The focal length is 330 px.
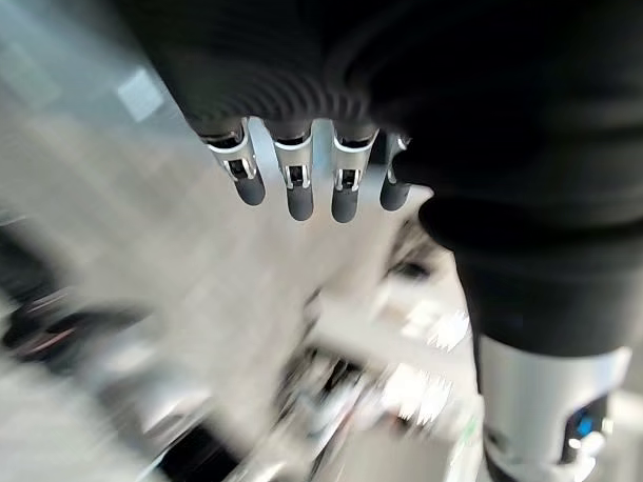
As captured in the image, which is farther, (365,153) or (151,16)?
(365,153)

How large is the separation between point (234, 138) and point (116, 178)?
0.94 meters

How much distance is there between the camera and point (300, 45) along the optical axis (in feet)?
0.22

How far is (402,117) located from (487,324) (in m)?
0.05

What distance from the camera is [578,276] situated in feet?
0.20

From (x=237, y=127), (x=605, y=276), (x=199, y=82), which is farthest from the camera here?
(x=237, y=127)

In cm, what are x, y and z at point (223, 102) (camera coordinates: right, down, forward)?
(-2.5, -3.6, 9.0)

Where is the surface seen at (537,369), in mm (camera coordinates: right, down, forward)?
(45, 27, 66)

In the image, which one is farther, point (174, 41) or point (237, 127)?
point (237, 127)

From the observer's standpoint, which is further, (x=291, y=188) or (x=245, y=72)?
(x=291, y=188)

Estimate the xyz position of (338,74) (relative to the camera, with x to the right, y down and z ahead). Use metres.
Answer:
(0.004, -0.034, 0.069)

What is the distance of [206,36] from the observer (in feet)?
0.24

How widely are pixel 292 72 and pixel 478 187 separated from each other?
0.149ft

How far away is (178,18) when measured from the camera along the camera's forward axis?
0.226 ft

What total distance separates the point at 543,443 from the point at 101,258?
1065 mm

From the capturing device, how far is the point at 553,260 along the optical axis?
59 mm

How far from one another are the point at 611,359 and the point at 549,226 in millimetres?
30

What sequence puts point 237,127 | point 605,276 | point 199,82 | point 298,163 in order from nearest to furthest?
point 605,276 → point 199,82 → point 237,127 → point 298,163

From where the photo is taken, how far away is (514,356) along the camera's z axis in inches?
2.66

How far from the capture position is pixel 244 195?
0.17m

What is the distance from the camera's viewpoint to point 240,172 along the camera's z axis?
0.16m

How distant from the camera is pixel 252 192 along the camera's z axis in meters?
0.17
